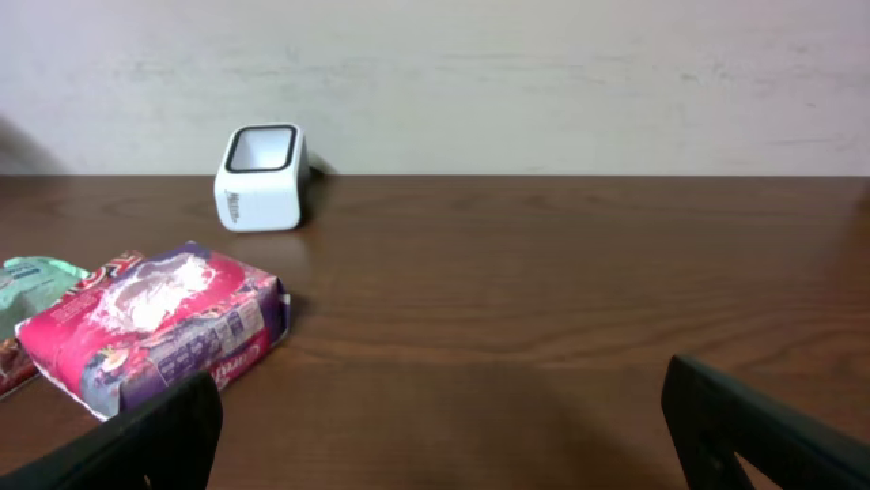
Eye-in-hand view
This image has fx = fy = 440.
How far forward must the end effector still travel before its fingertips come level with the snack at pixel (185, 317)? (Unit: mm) About 163 mm.
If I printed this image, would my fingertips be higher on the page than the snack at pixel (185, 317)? No.
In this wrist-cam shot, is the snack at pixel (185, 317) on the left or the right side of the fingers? It's left for the snack at pixel (185, 317).
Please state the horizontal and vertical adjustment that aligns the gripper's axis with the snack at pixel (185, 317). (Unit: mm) Move the gripper 158 mm left and 89 mm down.
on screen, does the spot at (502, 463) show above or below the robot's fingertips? The spot at (502, 463) appears below the robot's fingertips in the photo.
